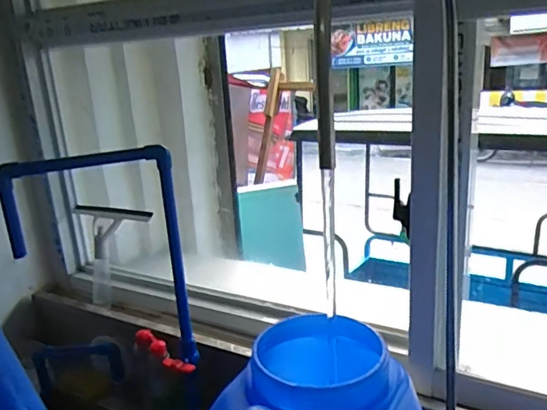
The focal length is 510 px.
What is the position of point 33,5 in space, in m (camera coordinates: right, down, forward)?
(-0.484, -0.402, 1.018)

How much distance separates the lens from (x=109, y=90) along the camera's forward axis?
3.979 ft

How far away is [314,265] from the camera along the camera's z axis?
2.21 meters

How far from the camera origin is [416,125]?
681mm

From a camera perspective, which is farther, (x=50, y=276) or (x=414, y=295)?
(x=50, y=276)

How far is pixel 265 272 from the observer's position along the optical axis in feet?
4.10

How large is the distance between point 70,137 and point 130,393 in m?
0.58

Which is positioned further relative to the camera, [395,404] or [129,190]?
[129,190]

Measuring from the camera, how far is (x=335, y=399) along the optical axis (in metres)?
0.38

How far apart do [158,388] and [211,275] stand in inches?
23.08

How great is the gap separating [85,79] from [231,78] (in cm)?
138.8

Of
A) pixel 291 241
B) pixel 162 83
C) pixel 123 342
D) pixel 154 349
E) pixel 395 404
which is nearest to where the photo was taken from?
pixel 395 404

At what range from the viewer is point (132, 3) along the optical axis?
0.90m

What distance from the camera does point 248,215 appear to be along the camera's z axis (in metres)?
1.50

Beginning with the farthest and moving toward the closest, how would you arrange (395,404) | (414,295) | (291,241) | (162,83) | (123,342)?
(291,241) → (162,83) → (123,342) → (414,295) → (395,404)

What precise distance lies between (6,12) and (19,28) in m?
0.04

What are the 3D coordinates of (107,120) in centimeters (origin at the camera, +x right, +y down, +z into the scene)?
(-40.6, -20.7, 123.2)

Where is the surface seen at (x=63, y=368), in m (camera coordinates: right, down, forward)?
(-0.422, 0.330, 1.016)

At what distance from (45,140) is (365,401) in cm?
96.2

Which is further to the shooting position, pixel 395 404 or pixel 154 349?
pixel 154 349

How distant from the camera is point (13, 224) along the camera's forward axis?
742 millimetres

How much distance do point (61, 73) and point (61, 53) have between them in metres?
0.04

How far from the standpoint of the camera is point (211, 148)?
4.604ft
